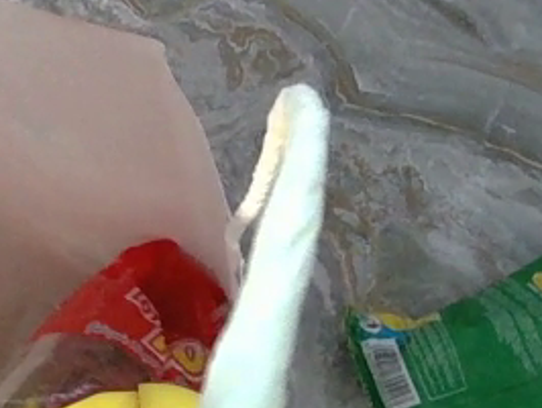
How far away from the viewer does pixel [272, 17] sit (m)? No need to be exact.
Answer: 0.52 meters
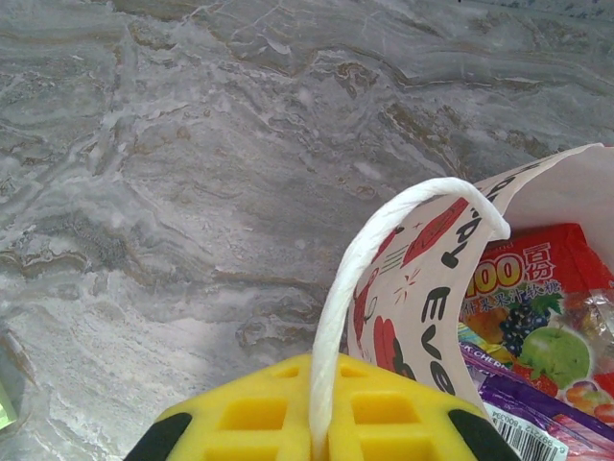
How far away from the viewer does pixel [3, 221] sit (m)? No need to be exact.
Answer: 0.34 meters
